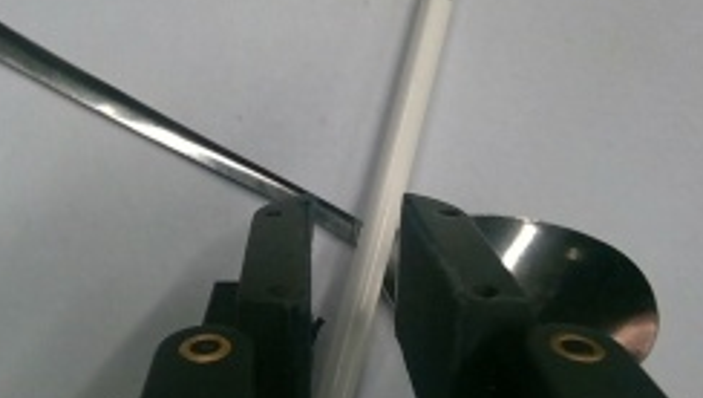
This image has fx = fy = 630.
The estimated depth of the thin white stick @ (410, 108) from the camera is 15.6 centimeters.
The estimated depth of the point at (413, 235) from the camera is 9.5 centimeters.
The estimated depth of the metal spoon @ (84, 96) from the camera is 13.9 centimeters.
